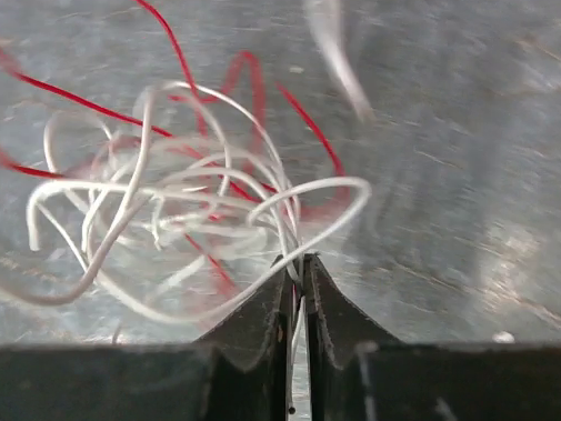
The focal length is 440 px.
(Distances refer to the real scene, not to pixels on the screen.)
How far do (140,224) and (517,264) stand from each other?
166 mm

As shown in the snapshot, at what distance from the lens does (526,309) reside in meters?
0.15

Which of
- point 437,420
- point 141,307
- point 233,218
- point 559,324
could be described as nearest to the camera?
point 437,420

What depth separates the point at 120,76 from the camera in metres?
0.22

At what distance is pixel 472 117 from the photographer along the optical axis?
0.518 feet

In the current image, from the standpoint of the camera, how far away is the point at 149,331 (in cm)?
22.2

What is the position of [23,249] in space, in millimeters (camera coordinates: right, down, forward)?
(-145, 22, 252)

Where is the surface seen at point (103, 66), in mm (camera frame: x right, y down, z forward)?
(-88, -72, 221)

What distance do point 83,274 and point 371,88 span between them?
0.577 ft

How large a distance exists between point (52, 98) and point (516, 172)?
226 millimetres

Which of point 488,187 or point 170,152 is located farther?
point 170,152

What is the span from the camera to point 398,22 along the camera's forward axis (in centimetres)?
16.6

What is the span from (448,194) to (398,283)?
0.04 m

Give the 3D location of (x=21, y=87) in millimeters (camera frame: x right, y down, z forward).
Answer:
(-141, -67, 243)

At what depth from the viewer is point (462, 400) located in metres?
0.03

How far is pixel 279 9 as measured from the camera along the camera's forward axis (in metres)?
0.18

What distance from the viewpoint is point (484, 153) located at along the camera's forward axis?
0.515ft

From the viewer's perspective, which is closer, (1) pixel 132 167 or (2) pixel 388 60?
(2) pixel 388 60

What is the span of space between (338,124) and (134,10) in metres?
0.12

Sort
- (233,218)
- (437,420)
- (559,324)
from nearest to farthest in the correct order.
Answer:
(437,420) < (559,324) < (233,218)

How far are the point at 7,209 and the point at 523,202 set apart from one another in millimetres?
265

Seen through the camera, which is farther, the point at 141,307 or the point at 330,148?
the point at 141,307

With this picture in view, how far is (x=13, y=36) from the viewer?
0.795 ft
